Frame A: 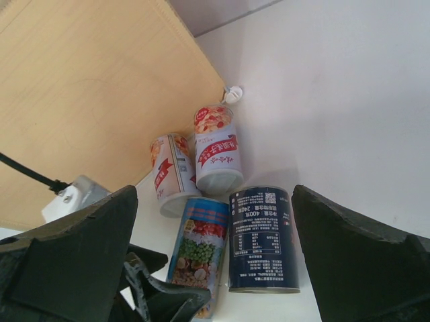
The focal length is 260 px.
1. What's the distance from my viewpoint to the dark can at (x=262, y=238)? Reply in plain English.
Roughly 26.6 cm from the viewpoint.
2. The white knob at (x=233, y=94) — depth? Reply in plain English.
It's about 45.6 cm away.
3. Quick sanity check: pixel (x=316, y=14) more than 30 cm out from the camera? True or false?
True.
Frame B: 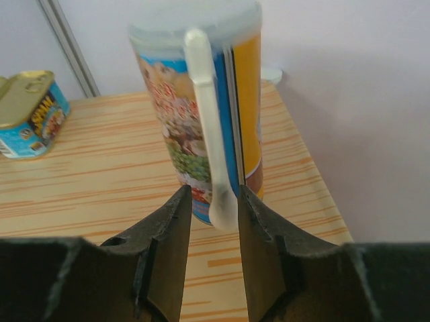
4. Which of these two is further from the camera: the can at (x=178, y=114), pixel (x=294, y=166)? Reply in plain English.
pixel (x=294, y=166)
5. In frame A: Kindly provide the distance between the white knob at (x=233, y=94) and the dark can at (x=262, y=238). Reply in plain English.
My estimate is 27.3 cm.
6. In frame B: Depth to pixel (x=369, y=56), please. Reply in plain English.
About 28.8 cm.
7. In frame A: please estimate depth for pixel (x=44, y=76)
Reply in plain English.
I'd estimate 30.3 cm.
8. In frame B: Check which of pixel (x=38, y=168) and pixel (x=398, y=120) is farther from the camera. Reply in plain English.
I think pixel (x=398, y=120).
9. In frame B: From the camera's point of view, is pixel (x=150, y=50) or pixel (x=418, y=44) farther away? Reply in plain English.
It would be pixel (x=418, y=44).
